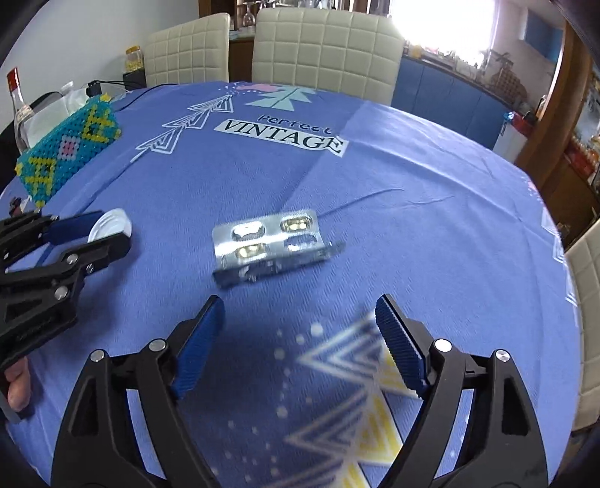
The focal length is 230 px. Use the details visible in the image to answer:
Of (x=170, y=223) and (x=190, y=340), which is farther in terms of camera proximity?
(x=170, y=223)

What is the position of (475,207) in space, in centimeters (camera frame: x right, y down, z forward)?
(18.7, -3.6, 19.3)

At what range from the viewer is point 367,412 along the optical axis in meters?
0.093

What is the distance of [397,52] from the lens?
1.193ft

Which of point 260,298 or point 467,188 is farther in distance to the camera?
point 467,188

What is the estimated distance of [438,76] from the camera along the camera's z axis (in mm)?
1716

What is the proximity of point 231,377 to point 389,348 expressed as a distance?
0.268 ft

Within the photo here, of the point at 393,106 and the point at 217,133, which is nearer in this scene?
the point at 217,133

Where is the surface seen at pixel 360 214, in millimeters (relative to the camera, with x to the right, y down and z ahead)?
(47, -20, 175)

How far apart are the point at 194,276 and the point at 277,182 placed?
0.104 metres

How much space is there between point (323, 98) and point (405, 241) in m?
0.294

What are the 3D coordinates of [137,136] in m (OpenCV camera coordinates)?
(-0.243, -0.157, 0.259)

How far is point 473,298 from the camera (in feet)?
0.434

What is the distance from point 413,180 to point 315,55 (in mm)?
468

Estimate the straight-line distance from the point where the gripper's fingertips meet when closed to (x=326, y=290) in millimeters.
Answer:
18

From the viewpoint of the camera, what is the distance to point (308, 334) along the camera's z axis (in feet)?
0.394

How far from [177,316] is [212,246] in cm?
5.4

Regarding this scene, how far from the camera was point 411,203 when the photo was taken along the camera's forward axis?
0.613ft

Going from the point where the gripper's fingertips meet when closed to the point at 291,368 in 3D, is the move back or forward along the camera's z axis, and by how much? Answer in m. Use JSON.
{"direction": "back", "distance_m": 0.021}

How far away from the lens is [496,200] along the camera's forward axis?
0.675ft

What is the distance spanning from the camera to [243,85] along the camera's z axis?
1.243ft

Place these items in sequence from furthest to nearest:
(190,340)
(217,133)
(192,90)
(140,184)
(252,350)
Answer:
(192,90), (217,133), (140,184), (252,350), (190,340)

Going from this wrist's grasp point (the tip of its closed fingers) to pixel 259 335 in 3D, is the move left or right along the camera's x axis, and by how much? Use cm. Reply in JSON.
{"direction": "left", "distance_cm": 2.3}

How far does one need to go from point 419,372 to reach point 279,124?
286 mm

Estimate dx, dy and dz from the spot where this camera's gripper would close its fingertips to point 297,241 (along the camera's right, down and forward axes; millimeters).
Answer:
(-2, -36, 14)

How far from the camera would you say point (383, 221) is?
172mm

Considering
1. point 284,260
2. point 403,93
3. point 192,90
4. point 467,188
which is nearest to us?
point 284,260
